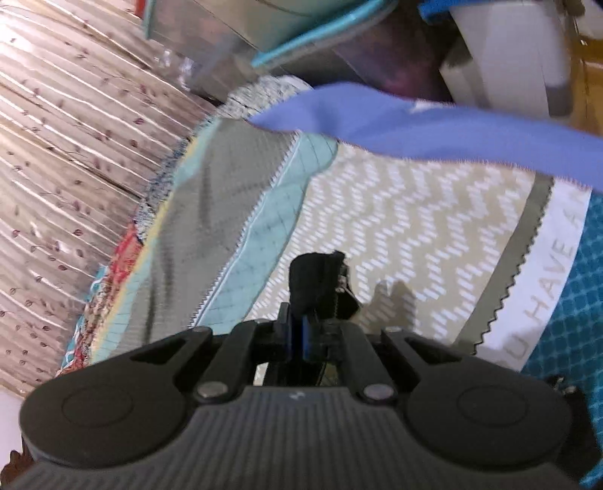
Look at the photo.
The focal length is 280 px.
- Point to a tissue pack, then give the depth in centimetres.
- This image doesn't seem to have a tissue pack in it.
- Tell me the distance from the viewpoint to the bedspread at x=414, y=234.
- From the lens, the bedspread at x=414, y=234 is about 27.2 cm away.
